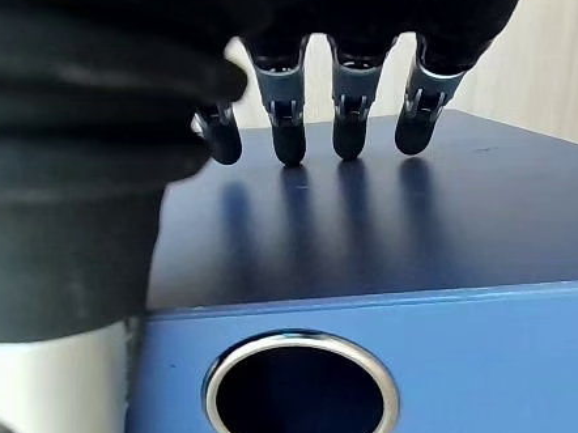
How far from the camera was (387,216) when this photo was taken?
11.1cm

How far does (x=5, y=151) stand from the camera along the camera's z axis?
1.87 inches

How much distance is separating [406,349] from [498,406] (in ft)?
0.09

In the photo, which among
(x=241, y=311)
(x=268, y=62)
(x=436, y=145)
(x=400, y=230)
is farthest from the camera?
(x=436, y=145)

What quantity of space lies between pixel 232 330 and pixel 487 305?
0.05m

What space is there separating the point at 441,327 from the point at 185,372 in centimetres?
5.1

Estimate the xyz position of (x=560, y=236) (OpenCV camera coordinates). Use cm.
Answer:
(6.0, 0.5, 9.3)

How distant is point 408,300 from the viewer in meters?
0.08

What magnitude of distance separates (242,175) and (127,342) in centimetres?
10.8

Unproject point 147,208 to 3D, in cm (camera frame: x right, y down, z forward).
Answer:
(-2.1, -0.1, 6.1)

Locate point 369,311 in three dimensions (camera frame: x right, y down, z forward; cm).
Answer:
(1.5, 1.8, 7.6)

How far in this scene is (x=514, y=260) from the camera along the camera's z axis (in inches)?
3.34

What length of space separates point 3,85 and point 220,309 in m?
0.05

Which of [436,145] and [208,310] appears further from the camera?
[436,145]

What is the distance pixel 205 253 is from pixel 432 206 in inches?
2.50

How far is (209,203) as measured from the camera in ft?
0.44

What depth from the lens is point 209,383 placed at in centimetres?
7.9

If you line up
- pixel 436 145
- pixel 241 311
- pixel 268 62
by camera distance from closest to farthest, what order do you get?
pixel 241 311, pixel 268 62, pixel 436 145

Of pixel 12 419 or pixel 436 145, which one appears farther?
pixel 436 145

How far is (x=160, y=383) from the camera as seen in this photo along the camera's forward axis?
80 millimetres

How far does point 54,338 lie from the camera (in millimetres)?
58

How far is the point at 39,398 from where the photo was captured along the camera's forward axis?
0.194ft

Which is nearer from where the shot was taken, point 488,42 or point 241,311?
point 241,311
